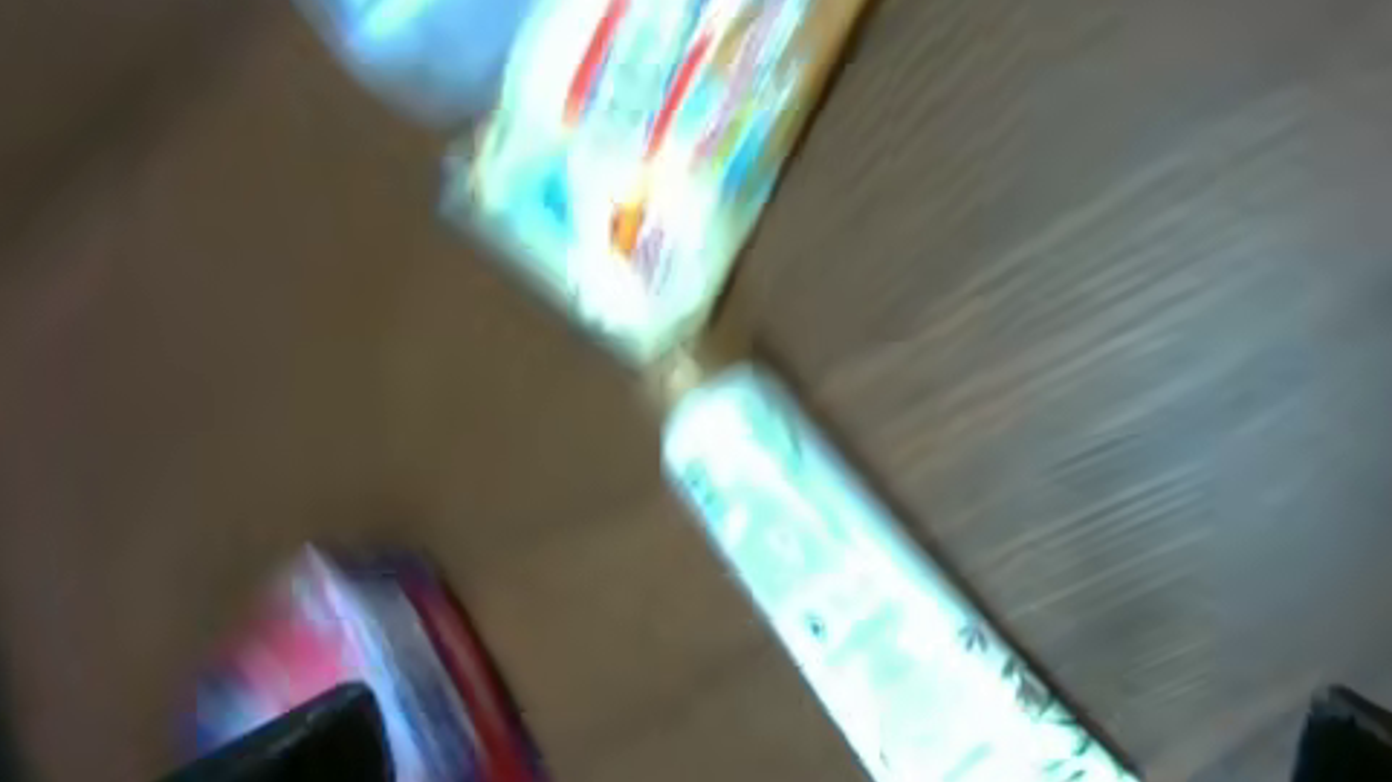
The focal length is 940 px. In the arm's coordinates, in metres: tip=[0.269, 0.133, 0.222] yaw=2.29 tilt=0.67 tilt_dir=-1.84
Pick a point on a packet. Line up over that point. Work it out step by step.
Packet: pixel (681, 39)
Spot straight below the gripper: (1122, 581)
Offset right in the picture ≈ -0.153 m
Offset up in the picture ≈ 0.199 m
Picture right, in the arm's axes = (cos(yaw), sin(yaw)) = (cos(2.29), sin(2.29)) = (-0.659, 0.752)
Picture up, in the arm's axes = (-sin(yaw), cos(yaw)) = (-0.752, -0.659)
Move = offset right · picture right + offset up · picture up = -0.153 · (-0.659, 0.752) + 0.199 · (-0.752, -0.659) = (-0.049, -0.246) m
New position = tip + move = (0.269, 0.133) + (-0.049, -0.246) = (0.220, -0.113) m
Distance to move = √((-0.049)² + (-0.246)²) = 0.251 m
Lined up already (within 0.02 m)? 0.251 ≥ 0.02, so no
